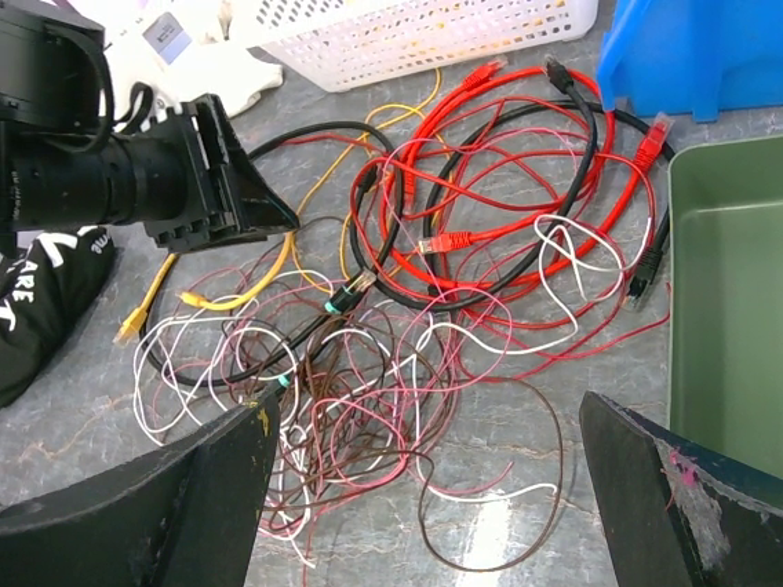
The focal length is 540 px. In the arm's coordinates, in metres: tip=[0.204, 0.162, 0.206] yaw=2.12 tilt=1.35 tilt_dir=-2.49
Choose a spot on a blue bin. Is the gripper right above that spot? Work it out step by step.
Blue bin: pixel (703, 58)
Going straight down, the gripper lands at: (575, 505)
Gap right in the picture ≈ 0.120 m
Gap up in the picture ≈ 0.243 m
Picture right, in the arm's axes = (cos(yaw), sin(yaw)) = (cos(2.12), sin(2.12)) = (-0.522, 0.853)
Picture up, in the arm's axes = (-sin(yaw), cos(yaw)) = (-0.853, -0.522)
Move = gap right * picture right + gap up * picture up = 0.120 * (-0.522, 0.853) + 0.243 * (-0.853, -0.522) = (-0.270, -0.024) m
Goal = tip + move = (0.204, 0.162) + (-0.270, -0.024) = (-0.066, 0.138) m
Length of the move = sqrt((-0.270)^2 + (-0.024)^2) = 0.271 m
Lined up (within 0.02 m)? 0.271 >= 0.02, so no
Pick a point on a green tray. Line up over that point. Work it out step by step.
Green tray: pixel (774, 214)
Going straight down, the gripper lands at: (575, 505)
Gap right in the picture ≈ 0.141 m
Gap up in the picture ≈ 0.159 m
Picture right, in the arm's axes = (cos(yaw), sin(yaw)) = (cos(2.12), sin(2.12)) = (-0.522, 0.853)
Picture up, in the arm's axes = (-sin(yaw), cos(yaw)) = (-0.853, -0.522)
Move = gap right * picture right + gap up * picture up = 0.141 * (-0.522, 0.853) + 0.159 * (-0.853, -0.522) = (-0.209, 0.037) m
Goal = tip + move = (0.204, 0.162) + (-0.209, 0.037) = (-0.005, 0.199) m
Length of the move = sqrt((-0.209)^2 + 0.037^2) = 0.212 m
Lined up before the move (within 0.02 m)? 0.212 >= 0.02, so no
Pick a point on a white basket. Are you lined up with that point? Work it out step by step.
White basket: pixel (348, 44)
Going straight down, the gripper lands at: (575, 505)
Gap right in the picture ≈ -0.135 m
Gap up in the picture ≈ 0.386 m
Picture right, in the arm's axes = (cos(yaw), sin(yaw)) = (cos(2.12), sin(2.12)) = (-0.522, 0.853)
Picture up, in the arm's axes = (-sin(yaw), cos(yaw)) = (-0.853, -0.522)
Move = gap right * picture right + gap up * picture up = -0.135 * (-0.522, 0.853) + 0.386 * (-0.853, -0.522) = (-0.259, -0.317) m
Goal = tip + move = (0.204, 0.162) + (-0.259, -0.317) = (-0.055, -0.155) m
Length of the move = sqrt((-0.259)^2 + (-0.317)^2) = 0.409 m
Lined up (within 0.02 m)? 0.409 >= 0.02, so no
